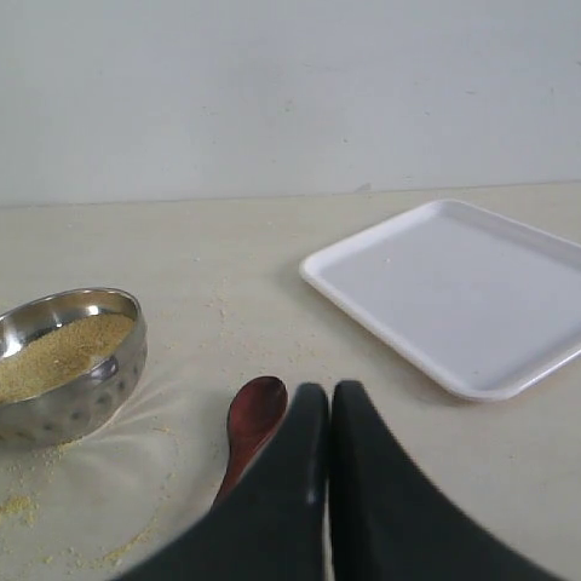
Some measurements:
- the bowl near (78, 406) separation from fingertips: 314 mm.
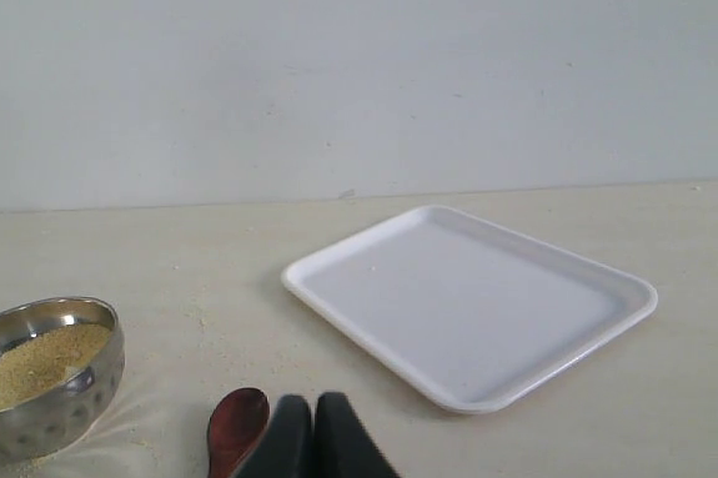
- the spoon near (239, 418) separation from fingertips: 295 mm.
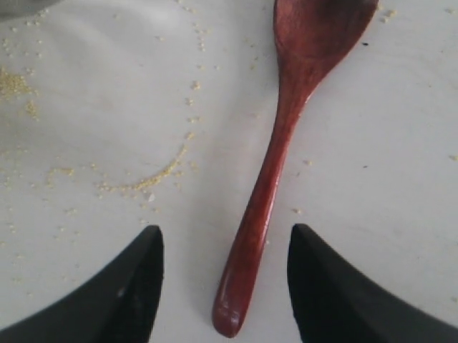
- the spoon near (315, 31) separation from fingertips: 100 mm.
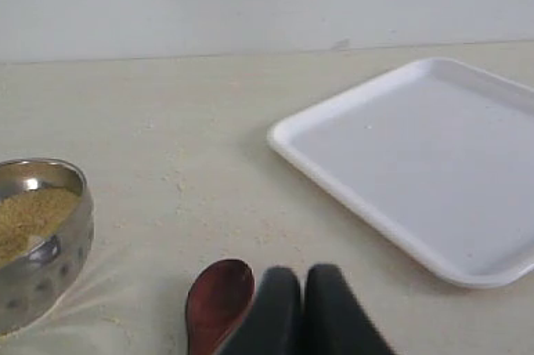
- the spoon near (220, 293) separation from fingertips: 295 mm.
